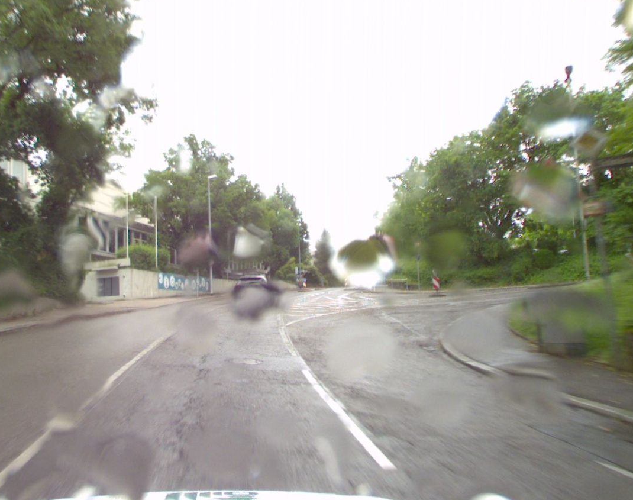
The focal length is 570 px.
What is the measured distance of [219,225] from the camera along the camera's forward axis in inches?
2042

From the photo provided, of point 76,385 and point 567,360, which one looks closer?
point 76,385

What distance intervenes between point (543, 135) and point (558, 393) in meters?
42.0

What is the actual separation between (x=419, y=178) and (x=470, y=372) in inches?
2237

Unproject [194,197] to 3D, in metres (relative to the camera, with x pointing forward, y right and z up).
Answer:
(52.84, -11.96, 4.81)

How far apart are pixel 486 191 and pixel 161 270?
1029 inches

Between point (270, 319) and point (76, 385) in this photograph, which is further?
point (270, 319)

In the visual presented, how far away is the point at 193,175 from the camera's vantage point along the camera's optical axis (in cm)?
5483

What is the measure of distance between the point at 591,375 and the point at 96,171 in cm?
2227

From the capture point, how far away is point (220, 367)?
9693 millimetres

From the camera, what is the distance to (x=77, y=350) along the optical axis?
37.7ft

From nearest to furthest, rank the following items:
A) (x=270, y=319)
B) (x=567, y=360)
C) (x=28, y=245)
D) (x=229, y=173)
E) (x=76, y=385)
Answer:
(x=76, y=385)
(x=567, y=360)
(x=270, y=319)
(x=28, y=245)
(x=229, y=173)

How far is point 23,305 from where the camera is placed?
811 inches

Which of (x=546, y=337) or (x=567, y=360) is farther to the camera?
(x=546, y=337)

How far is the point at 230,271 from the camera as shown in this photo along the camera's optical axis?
2784 inches

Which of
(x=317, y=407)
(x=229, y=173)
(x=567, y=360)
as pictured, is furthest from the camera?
(x=229, y=173)

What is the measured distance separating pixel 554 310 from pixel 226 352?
19.7 feet

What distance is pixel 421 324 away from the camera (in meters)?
17.5

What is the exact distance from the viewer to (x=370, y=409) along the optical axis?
6.99m

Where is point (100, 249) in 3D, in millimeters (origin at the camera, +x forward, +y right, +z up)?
(54635, -22109, 91)

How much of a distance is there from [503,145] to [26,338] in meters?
38.0

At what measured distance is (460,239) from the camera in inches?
1720

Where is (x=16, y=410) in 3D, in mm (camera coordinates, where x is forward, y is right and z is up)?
(5952, -3454, -1814)
